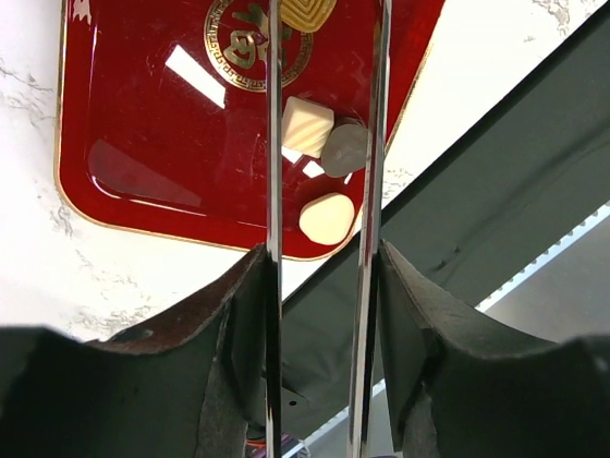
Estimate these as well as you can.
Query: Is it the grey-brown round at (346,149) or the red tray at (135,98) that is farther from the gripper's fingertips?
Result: the red tray
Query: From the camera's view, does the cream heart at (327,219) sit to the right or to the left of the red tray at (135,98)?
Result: right
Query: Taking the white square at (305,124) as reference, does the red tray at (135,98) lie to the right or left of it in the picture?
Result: left
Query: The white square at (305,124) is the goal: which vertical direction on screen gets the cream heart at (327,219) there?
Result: up
